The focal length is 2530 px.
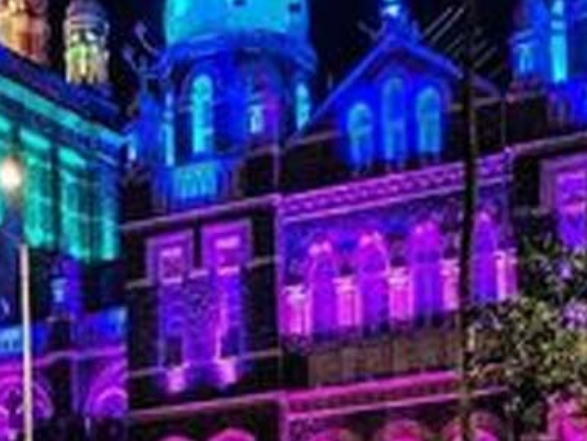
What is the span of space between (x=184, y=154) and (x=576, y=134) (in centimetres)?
1065

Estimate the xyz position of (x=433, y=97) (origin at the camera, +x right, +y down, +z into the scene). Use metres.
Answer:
(3.17, -2.78, 57.51)

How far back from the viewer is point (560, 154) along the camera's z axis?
55.4 m

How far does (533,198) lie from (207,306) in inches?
349

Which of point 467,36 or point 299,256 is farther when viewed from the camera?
point 299,256

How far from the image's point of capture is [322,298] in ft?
191

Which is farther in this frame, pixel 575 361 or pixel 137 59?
pixel 137 59

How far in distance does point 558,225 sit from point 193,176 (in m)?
9.80

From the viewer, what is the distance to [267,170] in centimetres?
5901

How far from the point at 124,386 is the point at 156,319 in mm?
4263

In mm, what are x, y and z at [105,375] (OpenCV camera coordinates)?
(-4897, 4035, 65943)

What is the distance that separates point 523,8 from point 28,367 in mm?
25380

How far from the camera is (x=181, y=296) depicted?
6027cm

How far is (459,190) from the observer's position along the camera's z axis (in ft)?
184

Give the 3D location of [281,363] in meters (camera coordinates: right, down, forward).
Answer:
(-0.28, 3.26, 58.07)

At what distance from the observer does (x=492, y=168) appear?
5649cm

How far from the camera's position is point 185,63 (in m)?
61.7

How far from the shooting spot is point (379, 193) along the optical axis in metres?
57.5

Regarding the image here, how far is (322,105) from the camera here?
194 feet

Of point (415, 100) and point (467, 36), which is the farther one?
point (415, 100)

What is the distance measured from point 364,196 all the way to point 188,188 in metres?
4.96
